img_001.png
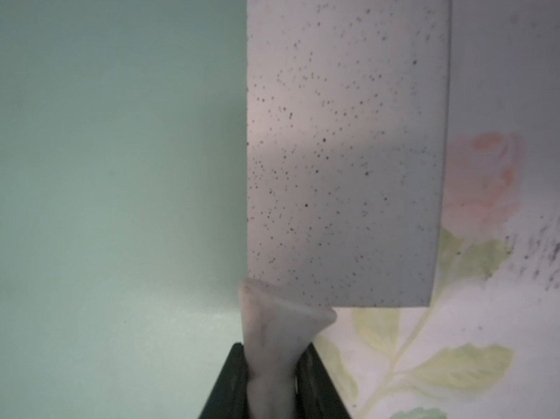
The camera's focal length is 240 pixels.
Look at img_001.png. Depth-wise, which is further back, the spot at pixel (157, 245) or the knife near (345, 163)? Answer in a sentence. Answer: The spot at pixel (157, 245) is the more distant one.
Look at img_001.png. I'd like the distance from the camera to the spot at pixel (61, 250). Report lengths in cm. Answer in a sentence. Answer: I'd say 12.2 cm.
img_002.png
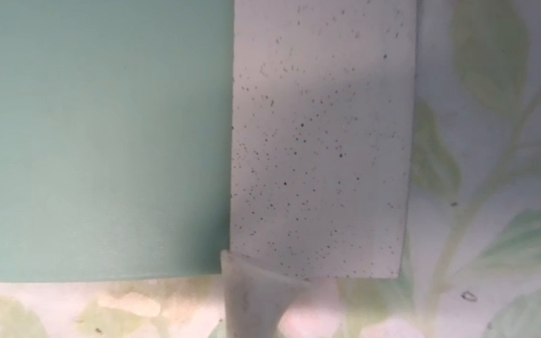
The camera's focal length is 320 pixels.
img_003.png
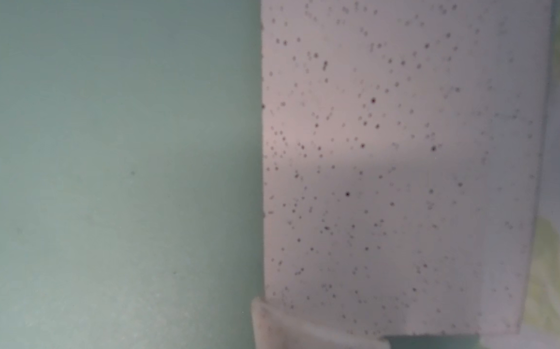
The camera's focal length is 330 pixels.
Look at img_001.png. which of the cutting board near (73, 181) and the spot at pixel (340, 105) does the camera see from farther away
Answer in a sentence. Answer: I think the cutting board near (73, 181).
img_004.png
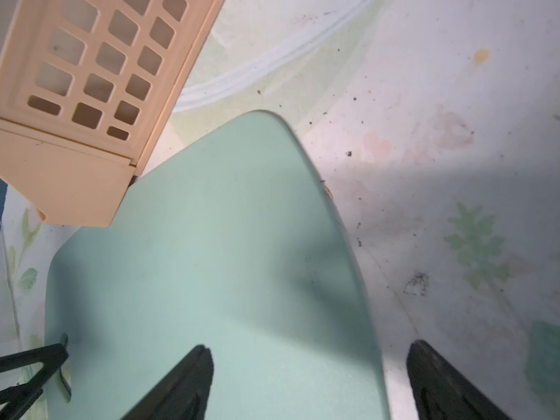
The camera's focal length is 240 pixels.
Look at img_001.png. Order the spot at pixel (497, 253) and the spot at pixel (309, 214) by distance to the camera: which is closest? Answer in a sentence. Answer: It looks like the spot at pixel (309, 214) is nearer.
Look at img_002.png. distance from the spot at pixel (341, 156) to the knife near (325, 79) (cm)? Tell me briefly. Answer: roughly 2.9 cm
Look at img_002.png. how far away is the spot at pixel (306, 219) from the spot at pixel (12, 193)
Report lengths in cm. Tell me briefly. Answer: Just about 12.6 cm.
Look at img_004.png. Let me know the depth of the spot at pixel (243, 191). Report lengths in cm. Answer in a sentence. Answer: Its depth is about 16.3 cm.
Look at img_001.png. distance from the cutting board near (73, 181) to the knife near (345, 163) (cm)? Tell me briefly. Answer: Just about 13.6 cm.
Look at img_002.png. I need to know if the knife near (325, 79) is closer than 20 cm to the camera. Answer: yes
